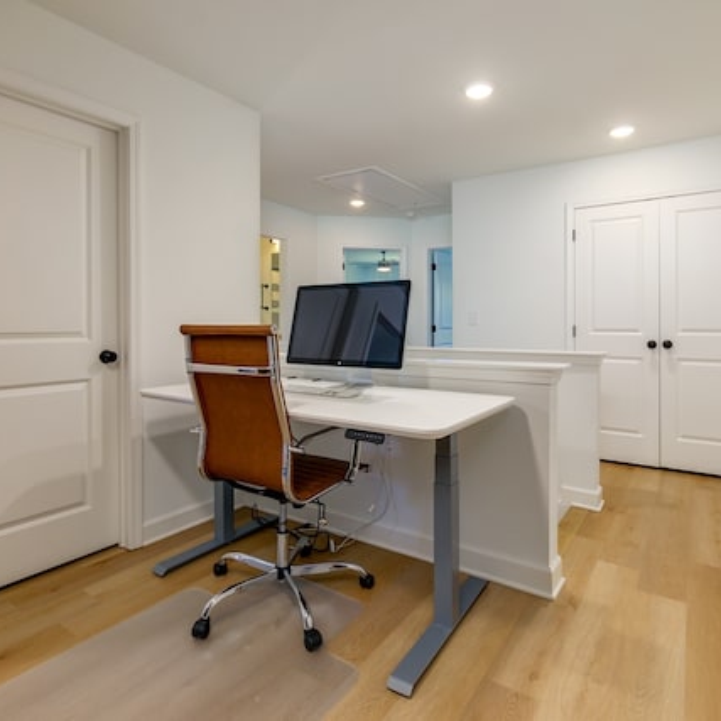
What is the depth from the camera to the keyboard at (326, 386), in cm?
221.7
